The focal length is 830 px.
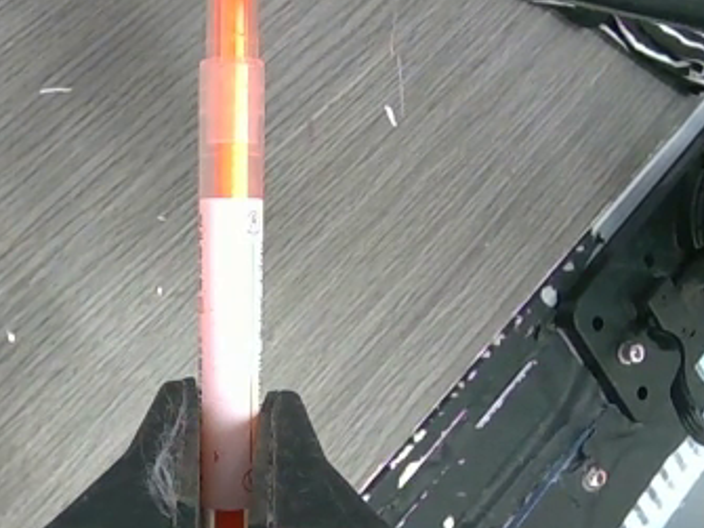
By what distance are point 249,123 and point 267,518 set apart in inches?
2.37

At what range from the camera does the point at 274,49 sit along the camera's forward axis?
28.8cm

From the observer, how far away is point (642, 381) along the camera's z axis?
0.370m

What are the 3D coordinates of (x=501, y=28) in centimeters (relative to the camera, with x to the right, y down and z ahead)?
(5.8, -9.3, 34.4)

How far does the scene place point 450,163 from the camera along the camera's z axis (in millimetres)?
328

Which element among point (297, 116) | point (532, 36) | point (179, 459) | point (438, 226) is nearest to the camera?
point (179, 459)

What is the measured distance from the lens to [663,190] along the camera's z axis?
1.256ft

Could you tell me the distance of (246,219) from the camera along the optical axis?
0.122m

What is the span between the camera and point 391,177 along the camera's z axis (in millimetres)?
313

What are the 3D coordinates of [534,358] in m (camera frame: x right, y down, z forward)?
(0.073, 0.039, 0.348)

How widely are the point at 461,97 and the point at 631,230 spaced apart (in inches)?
3.91

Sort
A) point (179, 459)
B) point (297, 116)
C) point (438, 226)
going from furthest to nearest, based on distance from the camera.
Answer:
point (438, 226) > point (297, 116) > point (179, 459)

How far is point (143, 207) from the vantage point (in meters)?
0.260

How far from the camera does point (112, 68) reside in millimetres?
256

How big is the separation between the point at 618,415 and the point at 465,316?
91 millimetres

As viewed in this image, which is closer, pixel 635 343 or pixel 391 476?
pixel 391 476

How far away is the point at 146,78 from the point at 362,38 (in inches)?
3.38

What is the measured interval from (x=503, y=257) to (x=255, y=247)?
23.0cm

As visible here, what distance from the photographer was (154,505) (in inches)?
3.45

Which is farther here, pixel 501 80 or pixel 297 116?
pixel 501 80

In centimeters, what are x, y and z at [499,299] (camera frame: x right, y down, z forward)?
(5.7, 1.5, 33.9)

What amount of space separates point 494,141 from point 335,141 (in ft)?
0.244
